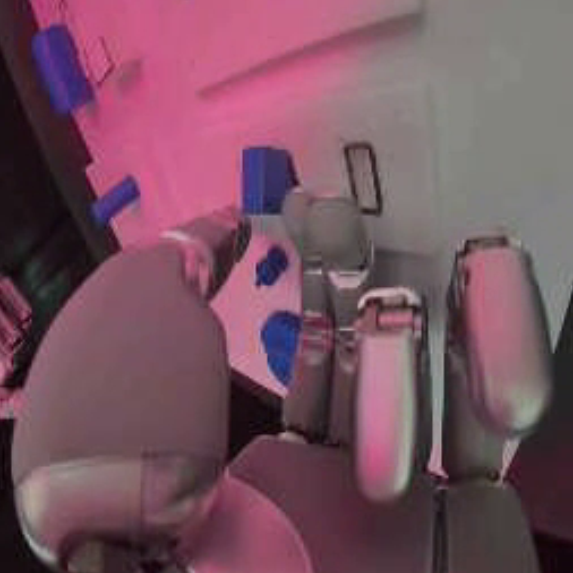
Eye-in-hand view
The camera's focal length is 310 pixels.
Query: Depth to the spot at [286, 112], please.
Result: 4.7in
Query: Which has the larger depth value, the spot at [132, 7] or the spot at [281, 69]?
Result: The spot at [132, 7]
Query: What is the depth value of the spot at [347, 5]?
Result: 3.1in
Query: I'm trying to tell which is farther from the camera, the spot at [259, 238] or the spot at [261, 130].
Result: The spot at [259, 238]
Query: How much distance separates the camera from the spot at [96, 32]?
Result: 5.7in
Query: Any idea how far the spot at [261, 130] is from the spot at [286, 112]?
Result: 0.7in
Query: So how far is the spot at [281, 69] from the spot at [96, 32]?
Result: 5.2in
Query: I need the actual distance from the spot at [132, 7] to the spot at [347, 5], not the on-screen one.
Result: 5.4in
